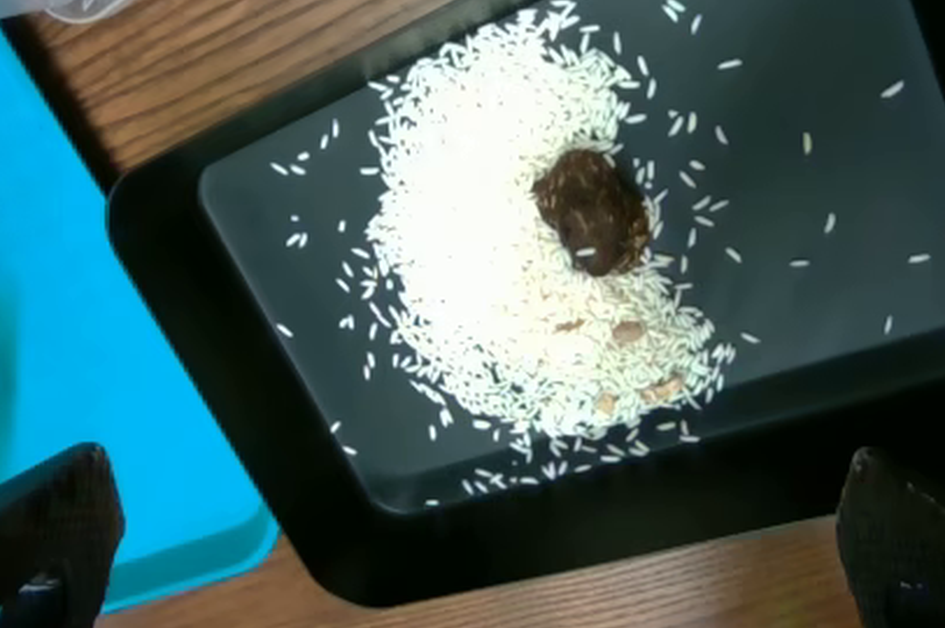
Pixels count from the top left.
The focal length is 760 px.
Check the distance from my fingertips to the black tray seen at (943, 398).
That's about 21.5 centimeters.

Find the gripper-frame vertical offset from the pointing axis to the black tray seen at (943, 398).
It's 8.6 centimeters down.

